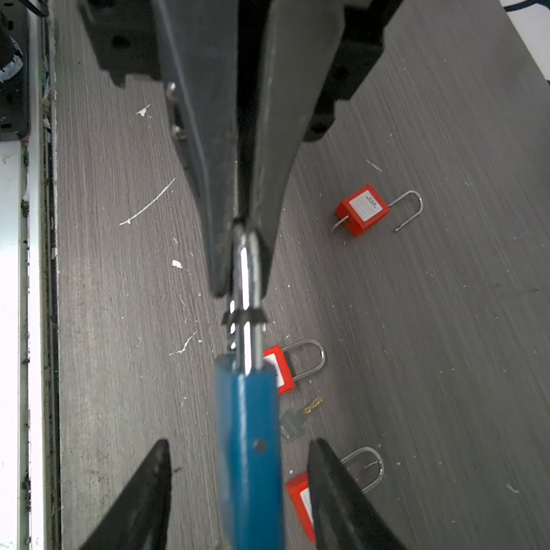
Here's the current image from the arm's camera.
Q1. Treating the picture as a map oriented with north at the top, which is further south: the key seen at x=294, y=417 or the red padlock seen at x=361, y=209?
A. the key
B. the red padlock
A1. A.

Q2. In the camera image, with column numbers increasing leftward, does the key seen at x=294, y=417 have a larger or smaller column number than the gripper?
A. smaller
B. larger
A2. A.

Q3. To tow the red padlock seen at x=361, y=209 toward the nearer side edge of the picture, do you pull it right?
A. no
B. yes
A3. B.

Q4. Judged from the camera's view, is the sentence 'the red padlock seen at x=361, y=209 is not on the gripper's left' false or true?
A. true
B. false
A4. A.

